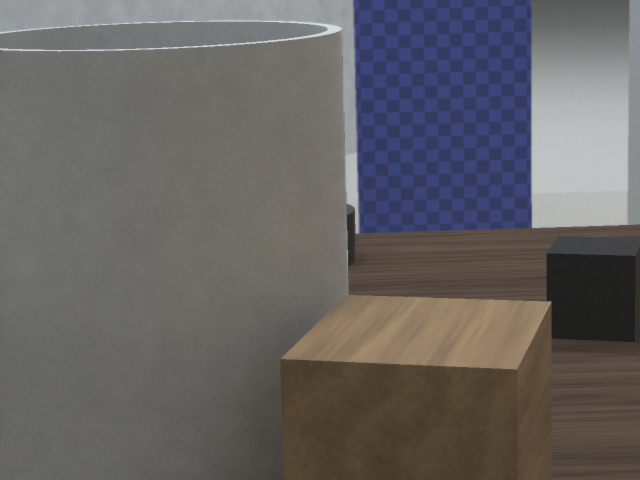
Taking the block at (x=594, y=288) as the reference, how far behind it is the point at (x=466, y=172) in depth?
[1] 2.767m [2] 5.033m
Answer:
1
Taking the point at (x=106, y=429) as the reference, how far behind it is the point at (x=514, y=213) in depth?
[1] 1.868m [2] 4.606m [3] 2.933m
Answer:
3
Taking the point at (x=241, y=420) as the reference, how far behind it is the point at (x=536, y=237) in depth?
[1] 0.299m [2] 0.498m
Answer:
1
Can you tell how far the point at (x=345, y=223) is from the camera?
[1] 0.185m [2] 0.096m [3] 0.358m
Answer:
3
